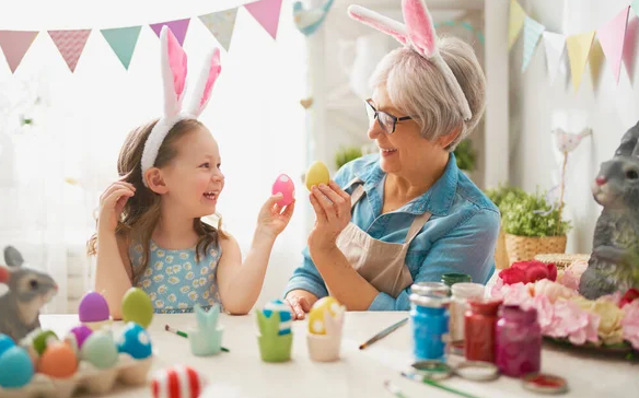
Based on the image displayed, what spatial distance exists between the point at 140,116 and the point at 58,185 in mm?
465

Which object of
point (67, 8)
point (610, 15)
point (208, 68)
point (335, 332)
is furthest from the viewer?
point (67, 8)

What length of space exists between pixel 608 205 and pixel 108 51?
2.28 m

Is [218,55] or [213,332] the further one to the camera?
[218,55]

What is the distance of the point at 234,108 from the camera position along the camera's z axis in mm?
2885

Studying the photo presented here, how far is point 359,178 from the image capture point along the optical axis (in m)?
1.89

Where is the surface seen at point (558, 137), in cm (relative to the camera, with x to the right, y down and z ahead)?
(91, -23, 245)

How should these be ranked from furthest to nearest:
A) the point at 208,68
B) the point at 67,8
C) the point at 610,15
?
the point at 67,8
the point at 610,15
the point at 208,68

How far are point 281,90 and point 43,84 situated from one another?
3.34 ft

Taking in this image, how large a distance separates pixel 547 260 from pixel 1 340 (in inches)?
69.1

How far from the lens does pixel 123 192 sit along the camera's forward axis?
57.7 inches

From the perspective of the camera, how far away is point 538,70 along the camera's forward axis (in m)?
2.83

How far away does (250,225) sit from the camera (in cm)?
293

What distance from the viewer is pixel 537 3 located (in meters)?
2.84

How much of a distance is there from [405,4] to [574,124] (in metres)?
1.33

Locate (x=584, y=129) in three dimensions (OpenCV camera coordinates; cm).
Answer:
(97, -26, 236)

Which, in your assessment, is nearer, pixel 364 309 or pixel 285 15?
pixel 364 309

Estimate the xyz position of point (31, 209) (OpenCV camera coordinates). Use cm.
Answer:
(-125, 5, 281)

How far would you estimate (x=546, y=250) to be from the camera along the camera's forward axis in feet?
8.04

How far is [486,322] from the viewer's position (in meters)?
1.04

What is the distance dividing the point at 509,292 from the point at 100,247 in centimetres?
89

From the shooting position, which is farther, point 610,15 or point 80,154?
point 80,154

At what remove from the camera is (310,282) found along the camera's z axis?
1.81 metres
